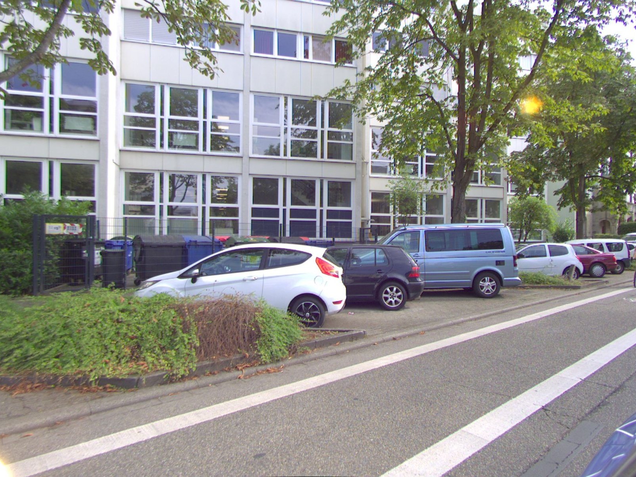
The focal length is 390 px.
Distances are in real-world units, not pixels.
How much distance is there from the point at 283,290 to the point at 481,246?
21.3 ft

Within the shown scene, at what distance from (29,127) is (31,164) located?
5.65ft

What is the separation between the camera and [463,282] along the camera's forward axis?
1063cm

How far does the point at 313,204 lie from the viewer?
2110cm

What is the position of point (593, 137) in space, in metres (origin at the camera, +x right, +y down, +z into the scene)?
(14.27, -5.03, 20.61)

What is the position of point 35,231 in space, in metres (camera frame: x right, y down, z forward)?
(-6.64, -0.15, 9.19)

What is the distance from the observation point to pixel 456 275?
10.6 m

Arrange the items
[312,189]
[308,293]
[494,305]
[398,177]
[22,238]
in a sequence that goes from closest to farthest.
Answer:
[308,293], [494,305], [22,238], [312,189], [398,177]

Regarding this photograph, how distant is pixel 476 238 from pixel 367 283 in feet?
12.7

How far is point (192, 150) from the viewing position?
1743cm

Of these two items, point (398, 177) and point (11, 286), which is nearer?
point (11, 286)

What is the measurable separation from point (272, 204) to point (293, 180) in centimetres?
502

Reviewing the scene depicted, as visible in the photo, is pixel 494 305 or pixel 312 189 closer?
pixel 494 305

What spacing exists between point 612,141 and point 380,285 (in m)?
17.8

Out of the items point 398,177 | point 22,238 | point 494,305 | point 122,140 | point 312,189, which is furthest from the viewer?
point 398,177

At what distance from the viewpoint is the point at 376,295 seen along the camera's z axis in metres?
8.72

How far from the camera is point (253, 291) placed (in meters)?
5.48

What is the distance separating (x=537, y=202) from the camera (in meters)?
28.9

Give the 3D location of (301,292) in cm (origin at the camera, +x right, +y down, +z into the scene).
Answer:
(-28, 89, 675)

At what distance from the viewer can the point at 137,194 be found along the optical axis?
759 inches

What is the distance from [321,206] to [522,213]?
18067mm

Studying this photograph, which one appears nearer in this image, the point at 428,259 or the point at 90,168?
the point at 428,259

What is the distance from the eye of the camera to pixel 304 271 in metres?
6.66
